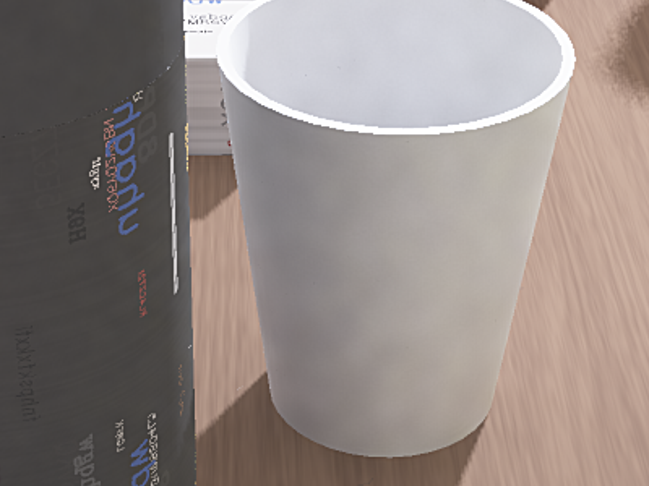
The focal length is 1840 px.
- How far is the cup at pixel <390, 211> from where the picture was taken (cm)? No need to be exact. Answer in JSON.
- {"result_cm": 45}
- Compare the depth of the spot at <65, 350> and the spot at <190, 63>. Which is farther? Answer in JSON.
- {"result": "spot at <190, 63>"}
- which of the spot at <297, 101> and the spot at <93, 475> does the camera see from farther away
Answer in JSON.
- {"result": "spot at <297, 101>"}
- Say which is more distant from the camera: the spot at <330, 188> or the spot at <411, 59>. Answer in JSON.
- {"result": "spot at <411, 59>"}
